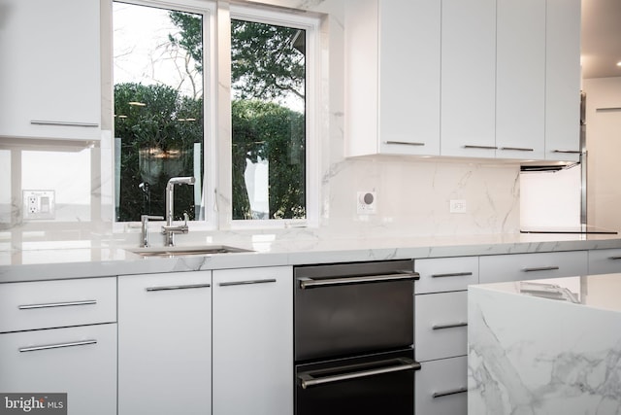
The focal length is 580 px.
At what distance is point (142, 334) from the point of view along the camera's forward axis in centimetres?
202

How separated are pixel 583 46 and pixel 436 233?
214 cm

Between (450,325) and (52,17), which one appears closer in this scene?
(52,17)

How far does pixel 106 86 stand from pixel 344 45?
1304mm

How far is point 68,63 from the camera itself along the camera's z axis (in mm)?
2242

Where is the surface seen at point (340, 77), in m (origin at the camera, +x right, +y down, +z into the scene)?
(0.16, -0.72, 3.20)

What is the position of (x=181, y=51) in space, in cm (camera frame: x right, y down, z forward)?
(-65, -78, 291)

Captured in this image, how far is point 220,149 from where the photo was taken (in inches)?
115

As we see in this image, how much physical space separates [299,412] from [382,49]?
5.77 ft

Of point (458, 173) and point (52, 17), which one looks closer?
point (52, 17)

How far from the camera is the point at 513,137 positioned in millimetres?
3330

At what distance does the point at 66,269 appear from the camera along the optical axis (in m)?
1.89

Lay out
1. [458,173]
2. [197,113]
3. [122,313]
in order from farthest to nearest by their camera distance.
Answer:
1. [458,173]
2. [197,113]
3. [122,313]

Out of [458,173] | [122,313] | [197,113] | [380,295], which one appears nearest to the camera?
[122,313]

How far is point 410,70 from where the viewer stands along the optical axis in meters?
2.98

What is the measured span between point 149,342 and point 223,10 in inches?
68.1

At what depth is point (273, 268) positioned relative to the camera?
2.29 meters

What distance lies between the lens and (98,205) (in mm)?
2582

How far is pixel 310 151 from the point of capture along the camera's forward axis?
3223mm

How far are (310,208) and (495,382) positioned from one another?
5.74ft

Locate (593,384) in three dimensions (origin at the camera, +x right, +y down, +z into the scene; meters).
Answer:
(0.67, 0.42, 1.38)

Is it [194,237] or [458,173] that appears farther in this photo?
[458,173]

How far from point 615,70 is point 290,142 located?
303 cm
